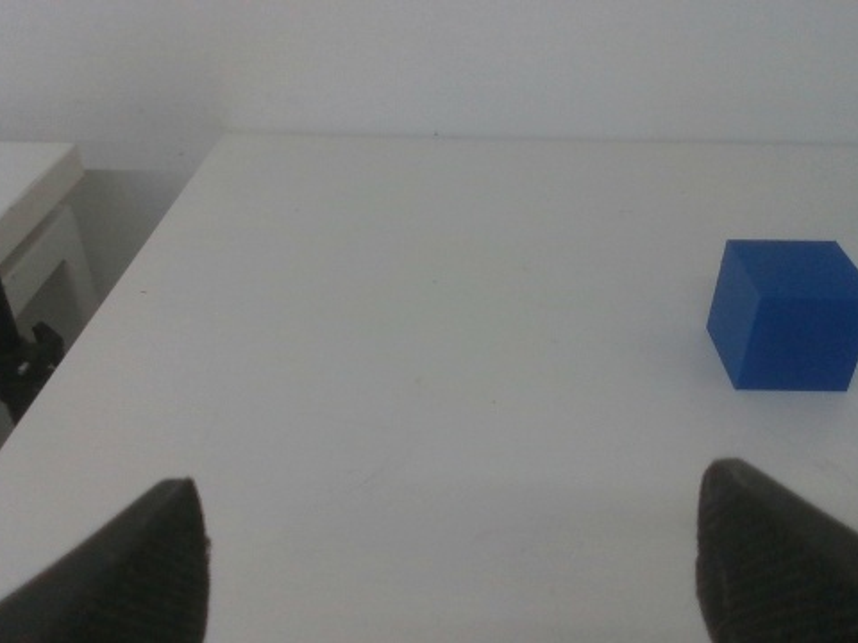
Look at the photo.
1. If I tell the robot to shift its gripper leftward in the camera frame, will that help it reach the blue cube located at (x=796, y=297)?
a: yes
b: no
b
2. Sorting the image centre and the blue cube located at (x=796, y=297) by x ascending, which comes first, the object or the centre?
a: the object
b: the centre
b
